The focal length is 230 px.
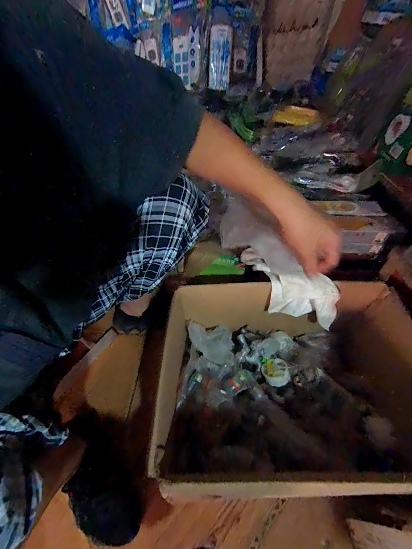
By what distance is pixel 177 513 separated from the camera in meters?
0.470

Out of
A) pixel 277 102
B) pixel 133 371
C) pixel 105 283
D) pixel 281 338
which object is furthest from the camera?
pixel 277 102

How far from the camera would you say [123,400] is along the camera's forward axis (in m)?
0.599

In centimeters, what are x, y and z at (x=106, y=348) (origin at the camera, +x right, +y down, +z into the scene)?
(-28.6, 21.3, 65.5)

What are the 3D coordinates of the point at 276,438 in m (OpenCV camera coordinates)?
(0.132, 0.304, 0.427)

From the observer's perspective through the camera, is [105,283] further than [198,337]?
No

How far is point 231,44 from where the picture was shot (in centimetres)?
108.0

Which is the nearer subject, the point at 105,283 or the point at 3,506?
the point at 3,506

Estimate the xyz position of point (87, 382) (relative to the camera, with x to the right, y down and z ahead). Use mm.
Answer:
(-314, 286, 609)

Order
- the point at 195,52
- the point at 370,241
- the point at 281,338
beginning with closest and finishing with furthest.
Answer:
the point at 370,241
the point at 281,338
the point at 195,52

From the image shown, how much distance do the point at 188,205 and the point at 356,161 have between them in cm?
49.3

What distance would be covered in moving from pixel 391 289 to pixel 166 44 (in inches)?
56.46

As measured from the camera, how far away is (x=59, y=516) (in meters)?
0.446

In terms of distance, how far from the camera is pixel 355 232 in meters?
0.486

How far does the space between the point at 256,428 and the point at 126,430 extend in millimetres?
323

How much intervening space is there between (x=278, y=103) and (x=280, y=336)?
0.844m

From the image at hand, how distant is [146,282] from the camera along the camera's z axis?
0.445 metres

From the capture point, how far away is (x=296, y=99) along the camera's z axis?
88.9 centimetres

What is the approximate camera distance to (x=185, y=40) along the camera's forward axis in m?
1.048

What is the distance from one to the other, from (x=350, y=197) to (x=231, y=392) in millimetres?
538

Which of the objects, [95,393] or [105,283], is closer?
[105,283]

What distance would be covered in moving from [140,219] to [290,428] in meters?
0.470

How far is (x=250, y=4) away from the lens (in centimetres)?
101.3
